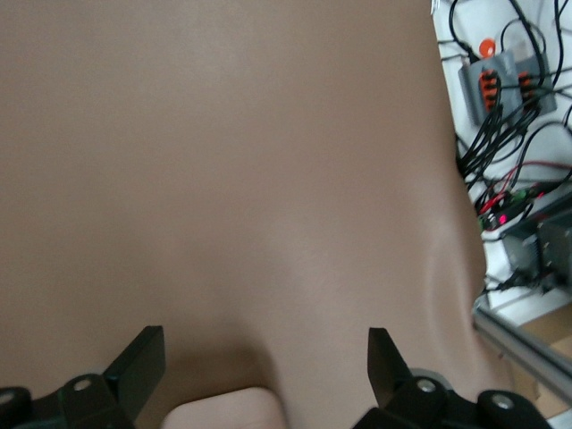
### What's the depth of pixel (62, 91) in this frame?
45.0 centimetres

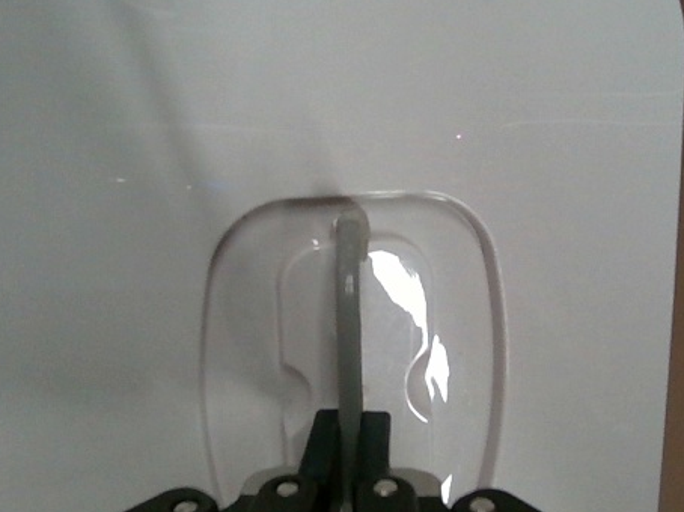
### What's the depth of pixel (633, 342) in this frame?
21.4 centimetres

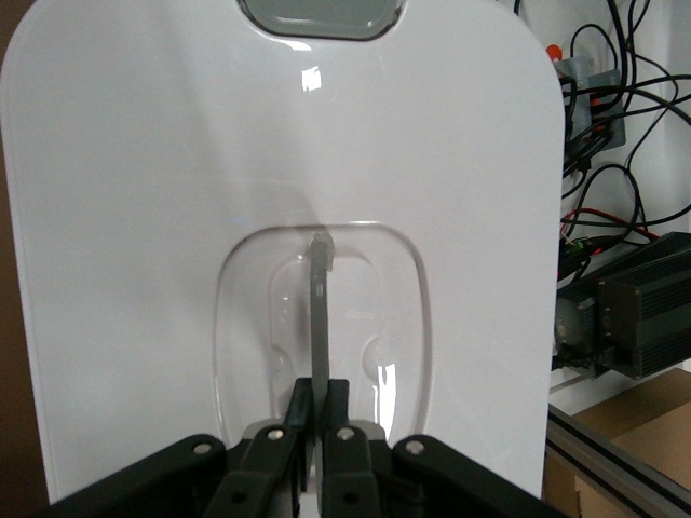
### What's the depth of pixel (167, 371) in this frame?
18.3 centimetres

